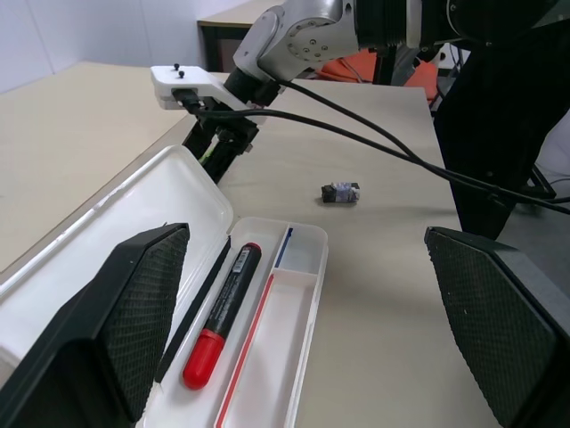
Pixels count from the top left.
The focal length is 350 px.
- Estimate depth: point (337,54). Give it in metres. Tell me briefly.
- Depth: 0.30 metres.
- For point (109,368) and point (513,22), whose distance to the camera is larger? Tell me briefly.
- Probably point (513,22).
- distance from camera to point (141,318)? Give it in metres. Tell me briefly.
- About 0.07 metres.
